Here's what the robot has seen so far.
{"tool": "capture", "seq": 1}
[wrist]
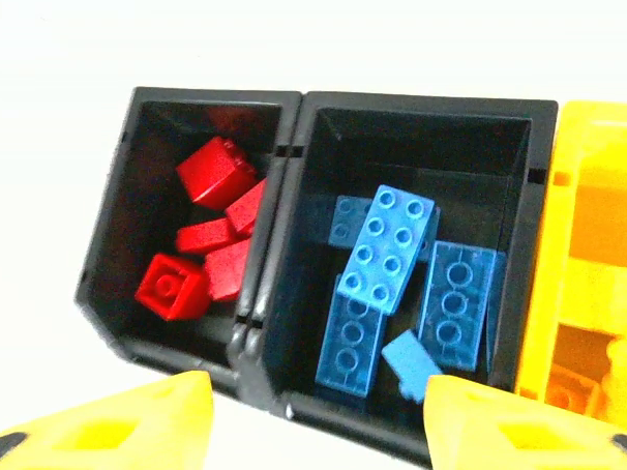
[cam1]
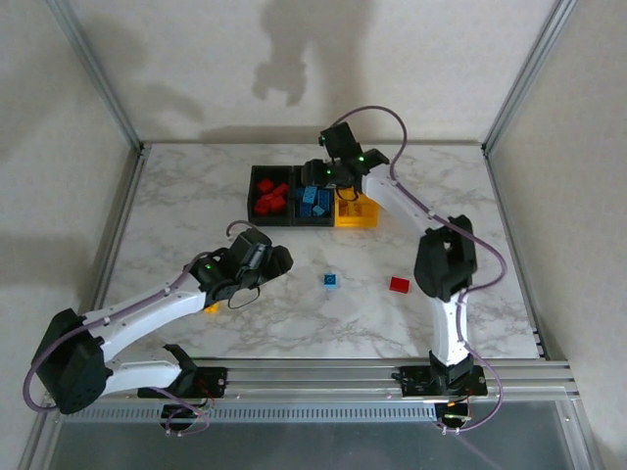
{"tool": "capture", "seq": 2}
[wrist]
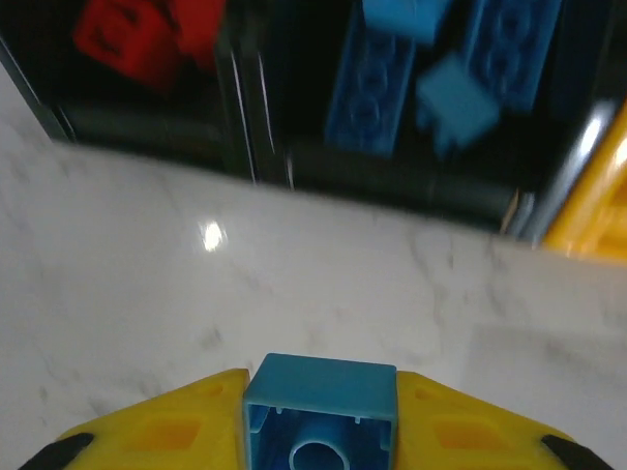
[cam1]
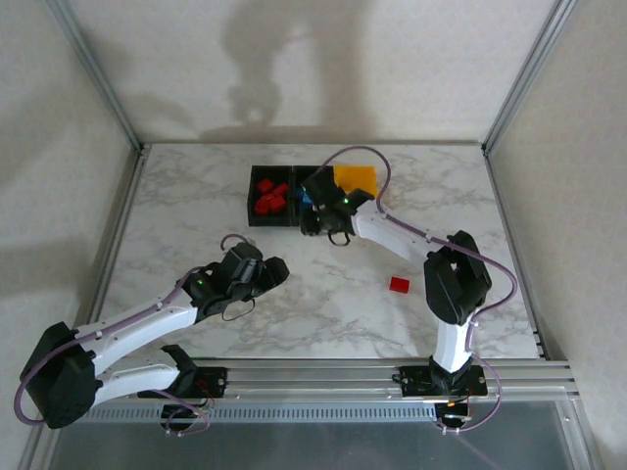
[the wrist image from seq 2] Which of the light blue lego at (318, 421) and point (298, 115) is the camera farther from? Point (298, 115)
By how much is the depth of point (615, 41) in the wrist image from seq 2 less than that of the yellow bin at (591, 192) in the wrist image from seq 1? 4.5 inches
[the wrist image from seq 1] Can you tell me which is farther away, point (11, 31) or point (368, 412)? Point (11, 31)
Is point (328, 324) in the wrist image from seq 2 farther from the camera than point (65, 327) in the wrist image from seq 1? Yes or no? No
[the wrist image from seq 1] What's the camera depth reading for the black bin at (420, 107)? 7.6 inches
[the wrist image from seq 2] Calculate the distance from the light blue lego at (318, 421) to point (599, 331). 6.2 inches
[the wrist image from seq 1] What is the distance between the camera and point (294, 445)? 10.3 inches
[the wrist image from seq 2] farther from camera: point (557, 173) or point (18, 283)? Point (18, 283)
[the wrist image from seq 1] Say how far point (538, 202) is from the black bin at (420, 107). 2.7 inches
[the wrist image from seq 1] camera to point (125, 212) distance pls 10.2 inches
